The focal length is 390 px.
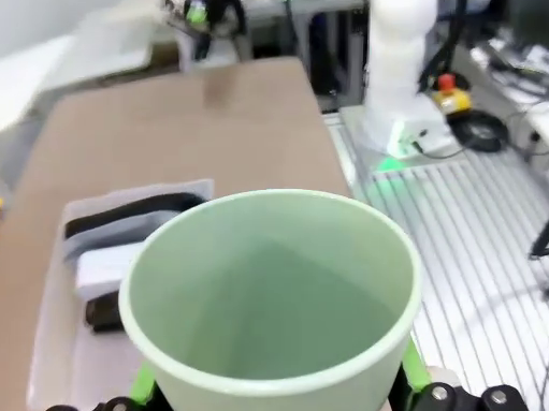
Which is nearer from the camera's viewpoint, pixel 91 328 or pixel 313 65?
pixel 91 328

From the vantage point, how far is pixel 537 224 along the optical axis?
651 millimetres

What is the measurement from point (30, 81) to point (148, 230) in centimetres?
101.9

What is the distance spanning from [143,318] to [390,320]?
7.2 cm

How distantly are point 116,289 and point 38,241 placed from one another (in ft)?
0.784

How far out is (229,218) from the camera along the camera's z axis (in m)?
0.125

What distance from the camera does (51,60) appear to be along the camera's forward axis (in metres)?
1.149

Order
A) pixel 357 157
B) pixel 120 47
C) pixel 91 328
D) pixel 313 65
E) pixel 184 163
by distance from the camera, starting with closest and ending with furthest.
pixel 91 328 < pixel 184 163 < pixel 357 157 < pixel 120 47 < pixel 313 65

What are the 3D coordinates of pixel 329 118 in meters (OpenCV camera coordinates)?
(0.136, -0.217, 0.942)

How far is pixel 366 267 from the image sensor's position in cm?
11.9

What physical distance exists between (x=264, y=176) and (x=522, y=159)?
618 mm

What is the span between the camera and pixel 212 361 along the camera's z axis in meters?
0.140

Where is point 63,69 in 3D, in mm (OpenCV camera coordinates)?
(-712, -481, 1142)

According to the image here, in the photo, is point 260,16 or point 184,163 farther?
point 260,16

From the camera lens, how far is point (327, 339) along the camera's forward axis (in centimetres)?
14.4

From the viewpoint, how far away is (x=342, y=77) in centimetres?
199.6

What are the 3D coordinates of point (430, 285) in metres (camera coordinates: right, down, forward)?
(0.258, 0.129, 0.595)

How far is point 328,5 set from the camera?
167.7 cm

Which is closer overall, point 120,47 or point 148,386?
point 148,386

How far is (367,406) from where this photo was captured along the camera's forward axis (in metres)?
0.084

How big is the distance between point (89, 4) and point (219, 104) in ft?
10.100

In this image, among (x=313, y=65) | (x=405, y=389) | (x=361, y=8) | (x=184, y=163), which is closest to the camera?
(x=405, y=389)

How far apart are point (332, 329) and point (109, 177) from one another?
591mm
